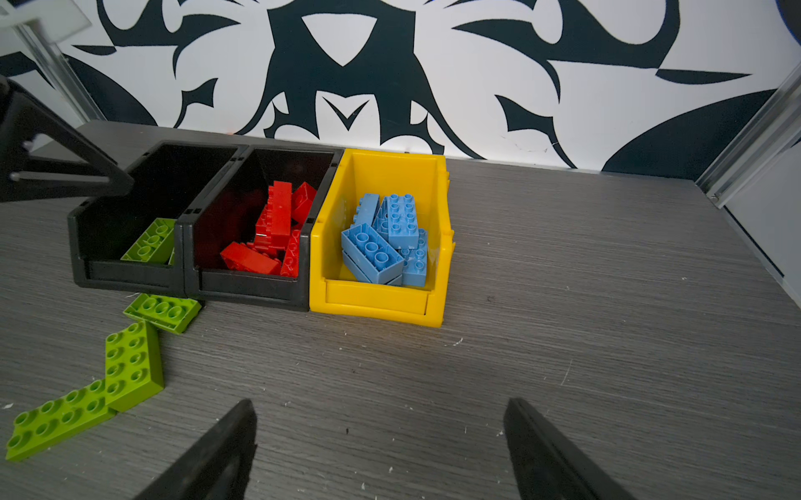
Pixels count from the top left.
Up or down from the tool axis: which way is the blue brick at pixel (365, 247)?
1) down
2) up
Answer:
1) down
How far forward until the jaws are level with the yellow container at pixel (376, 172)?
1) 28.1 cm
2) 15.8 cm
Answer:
1) 28.1 cm
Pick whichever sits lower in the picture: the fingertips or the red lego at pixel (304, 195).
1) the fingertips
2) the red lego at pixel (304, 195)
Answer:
1) the fingertips
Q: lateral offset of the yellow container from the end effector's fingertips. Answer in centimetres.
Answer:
0.5 cm to the left
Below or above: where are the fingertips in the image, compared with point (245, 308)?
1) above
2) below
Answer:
2) below
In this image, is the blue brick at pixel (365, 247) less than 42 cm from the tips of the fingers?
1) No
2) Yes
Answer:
2) Yes
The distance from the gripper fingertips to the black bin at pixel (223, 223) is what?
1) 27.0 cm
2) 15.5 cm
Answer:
1) 27.0 cm
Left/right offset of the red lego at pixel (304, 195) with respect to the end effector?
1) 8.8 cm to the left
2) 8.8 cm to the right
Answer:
1) 8.8 cm to the left
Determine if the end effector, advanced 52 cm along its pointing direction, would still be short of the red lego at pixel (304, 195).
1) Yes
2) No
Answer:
2) No
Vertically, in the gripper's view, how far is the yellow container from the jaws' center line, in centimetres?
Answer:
1.5 cm up
